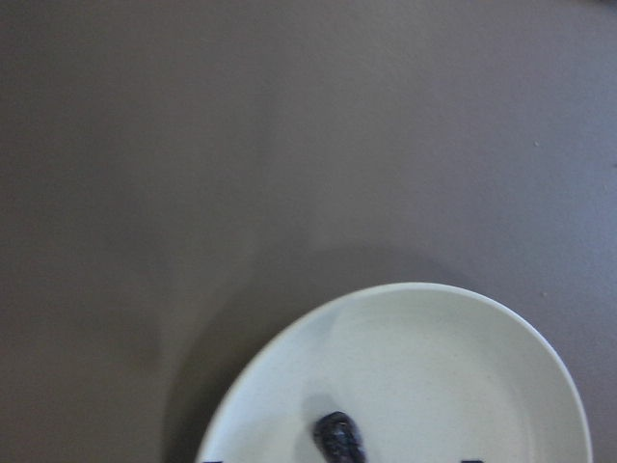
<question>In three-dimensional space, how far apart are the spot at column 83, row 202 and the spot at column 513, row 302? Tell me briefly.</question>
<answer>They're about 0.220 m apart.</answer>
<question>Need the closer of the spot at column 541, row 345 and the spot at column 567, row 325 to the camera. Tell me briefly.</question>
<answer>The spot at column 541, row 345 is nearer the lens.</answer>
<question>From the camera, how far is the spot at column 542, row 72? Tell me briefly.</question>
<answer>Close to 0.249 m.</answer>
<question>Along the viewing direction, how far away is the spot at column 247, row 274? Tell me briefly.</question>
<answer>Depth: 0.206 m.</answer>
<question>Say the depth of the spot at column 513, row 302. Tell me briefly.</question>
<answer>That's 0.246 m.</answer>
